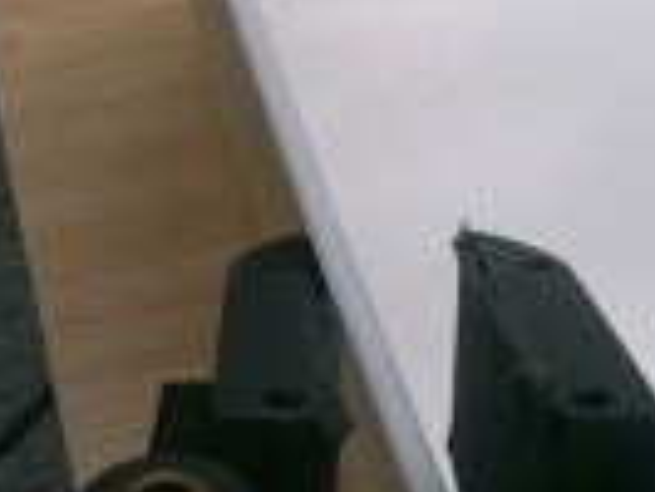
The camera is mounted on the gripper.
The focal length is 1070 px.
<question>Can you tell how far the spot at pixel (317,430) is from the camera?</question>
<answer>7.5 cm or so.</answer>
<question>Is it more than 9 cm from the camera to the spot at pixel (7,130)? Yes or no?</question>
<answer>yes</answer>
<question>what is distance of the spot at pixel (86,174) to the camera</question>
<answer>Depth: 21.4 cm.</answer>
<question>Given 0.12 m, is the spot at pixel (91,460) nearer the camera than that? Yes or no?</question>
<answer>no</answer>
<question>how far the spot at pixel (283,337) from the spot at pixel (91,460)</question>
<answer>~10.7 cm</answer>
